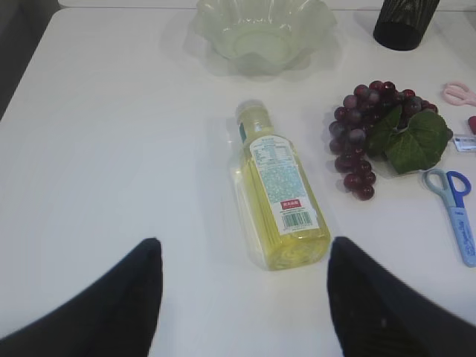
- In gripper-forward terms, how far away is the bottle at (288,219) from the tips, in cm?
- The bottle at (288,219): 19.1 centimeters.
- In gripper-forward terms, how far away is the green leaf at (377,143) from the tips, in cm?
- The green leaf at (377,143): 31.5 centimeters.
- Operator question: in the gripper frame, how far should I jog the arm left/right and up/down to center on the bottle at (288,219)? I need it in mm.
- To center the bottle at (288,219) on the tool axis, the gripper moves 42 millimeters to the right and 91 millimeters down.
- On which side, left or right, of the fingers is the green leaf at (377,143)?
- Pretty sure it's right.
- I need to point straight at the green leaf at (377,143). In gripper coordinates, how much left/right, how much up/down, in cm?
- It's 16.0 centimeters to the right and 5.7 centimeters down in the gripper's frame.
